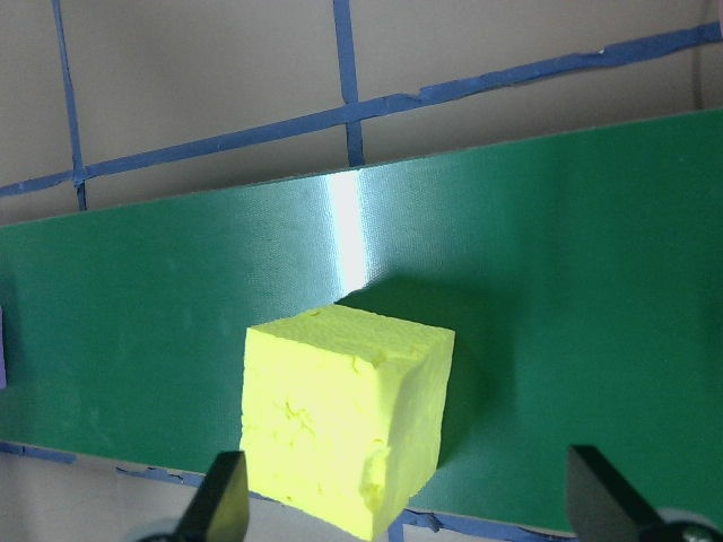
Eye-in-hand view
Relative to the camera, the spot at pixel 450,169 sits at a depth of 0.204 metres.
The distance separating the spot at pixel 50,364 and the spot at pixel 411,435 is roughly 0.267 metres.
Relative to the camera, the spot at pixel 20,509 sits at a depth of 0.509 metres.
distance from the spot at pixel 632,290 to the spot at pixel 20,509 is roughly 0.588 metres
